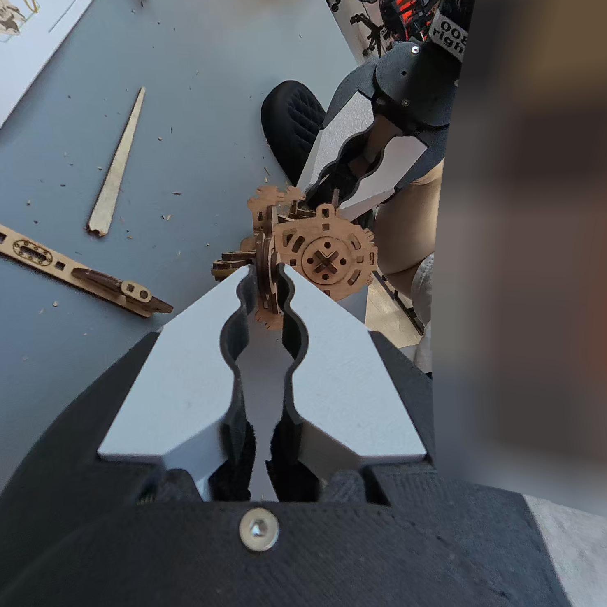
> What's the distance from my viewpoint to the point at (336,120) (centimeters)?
Somewhere near 24.7 cm.
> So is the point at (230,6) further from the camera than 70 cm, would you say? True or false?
false
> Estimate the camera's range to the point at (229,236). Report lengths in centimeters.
21.9 cm or so.
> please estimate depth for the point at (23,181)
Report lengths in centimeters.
Close to 12.3 cm.
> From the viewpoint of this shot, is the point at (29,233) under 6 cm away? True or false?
false
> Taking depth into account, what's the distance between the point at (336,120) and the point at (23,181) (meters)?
Just about 0.204 m.
